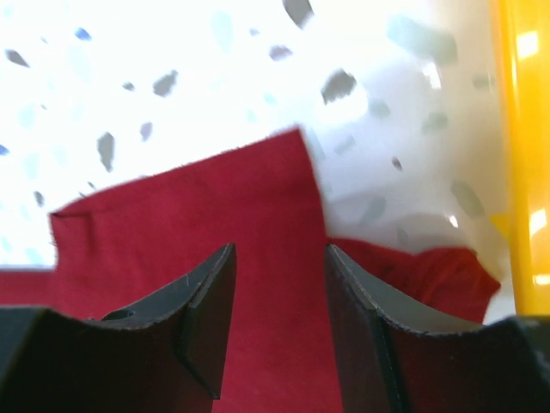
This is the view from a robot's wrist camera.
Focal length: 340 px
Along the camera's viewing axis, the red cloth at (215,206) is 18.9 cm out.
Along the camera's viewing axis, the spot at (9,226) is 24.9 cm out.
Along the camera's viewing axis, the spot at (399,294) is 9.0 cm out.
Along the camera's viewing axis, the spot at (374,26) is 14.1 cm out.
